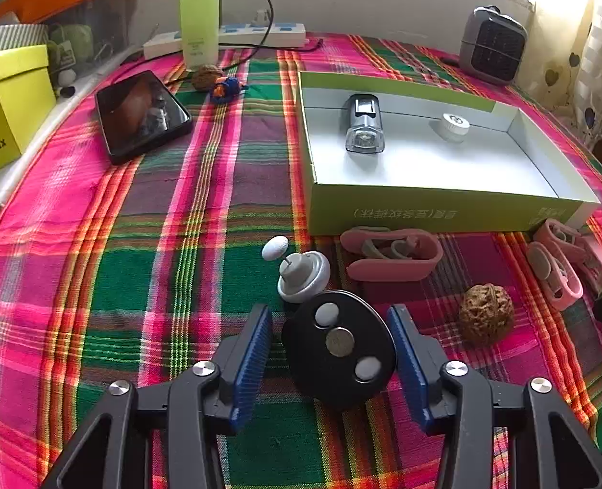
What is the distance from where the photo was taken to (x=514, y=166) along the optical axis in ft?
0.70

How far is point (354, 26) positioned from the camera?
0.49 metres

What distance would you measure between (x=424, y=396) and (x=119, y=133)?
0.852 feet

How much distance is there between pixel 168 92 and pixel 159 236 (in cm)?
16.8

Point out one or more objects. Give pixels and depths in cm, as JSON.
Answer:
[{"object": "green-sided tray", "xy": [449, 209], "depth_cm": 14.2}, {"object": "small flashlight", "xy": [364, 126], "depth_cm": 18.6}, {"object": "black disc", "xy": [339, 353], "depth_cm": 9.8}, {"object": "green bottle", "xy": [199, 10], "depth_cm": 23.9}, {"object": "grey knob", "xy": [302, 279], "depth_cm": 12.1}, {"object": "small heater", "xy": [493, 44], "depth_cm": 32.2}]

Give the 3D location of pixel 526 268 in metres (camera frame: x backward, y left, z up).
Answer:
(-0.149, -0.143, -0.017)

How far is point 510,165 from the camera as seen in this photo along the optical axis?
0.21m

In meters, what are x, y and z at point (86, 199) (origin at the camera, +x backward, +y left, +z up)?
(-0.166, 0.152, 0.030)

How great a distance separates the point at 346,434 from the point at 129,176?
0.20 metres

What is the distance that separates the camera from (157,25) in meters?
0.43

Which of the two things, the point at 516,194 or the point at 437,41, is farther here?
the point at 437,41

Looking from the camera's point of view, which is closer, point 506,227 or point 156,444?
point 156,444

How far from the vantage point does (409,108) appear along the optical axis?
0.783ft

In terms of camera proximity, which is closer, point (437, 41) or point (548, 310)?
point (548, 310)

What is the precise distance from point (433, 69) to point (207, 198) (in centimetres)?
40.2

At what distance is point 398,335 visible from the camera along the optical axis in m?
0.09

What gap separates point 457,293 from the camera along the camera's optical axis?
13.8cm

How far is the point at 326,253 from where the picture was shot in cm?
15.0
